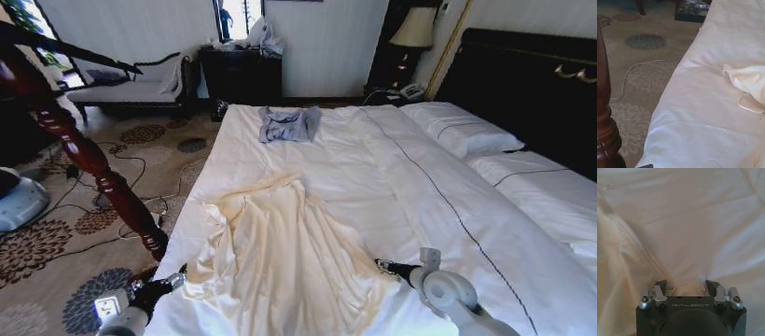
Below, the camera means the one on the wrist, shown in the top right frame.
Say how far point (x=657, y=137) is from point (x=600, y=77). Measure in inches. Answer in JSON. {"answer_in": 7.9}
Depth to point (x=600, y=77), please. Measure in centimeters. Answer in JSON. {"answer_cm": 52.1}
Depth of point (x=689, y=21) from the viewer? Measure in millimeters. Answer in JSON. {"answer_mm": 2929}
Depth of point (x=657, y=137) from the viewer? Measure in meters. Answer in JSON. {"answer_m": 0.389}
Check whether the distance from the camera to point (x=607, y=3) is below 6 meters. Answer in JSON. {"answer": true}
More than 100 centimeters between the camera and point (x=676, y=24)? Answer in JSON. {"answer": true}
